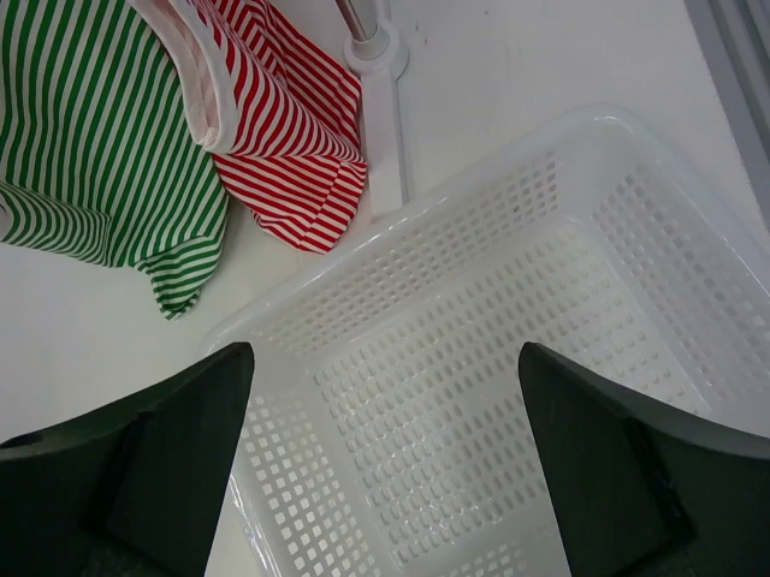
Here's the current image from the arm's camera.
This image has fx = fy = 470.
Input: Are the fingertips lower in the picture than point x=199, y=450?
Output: no
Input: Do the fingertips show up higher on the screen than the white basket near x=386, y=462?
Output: yes
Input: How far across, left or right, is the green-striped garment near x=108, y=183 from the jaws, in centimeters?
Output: left: 22.6cm
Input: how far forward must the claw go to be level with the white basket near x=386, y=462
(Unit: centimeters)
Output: 6.3cm
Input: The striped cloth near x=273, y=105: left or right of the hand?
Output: left
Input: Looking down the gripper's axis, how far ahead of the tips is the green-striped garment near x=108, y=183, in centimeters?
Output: 23.4cm
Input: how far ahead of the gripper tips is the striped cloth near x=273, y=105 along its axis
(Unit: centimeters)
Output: 18.3cm
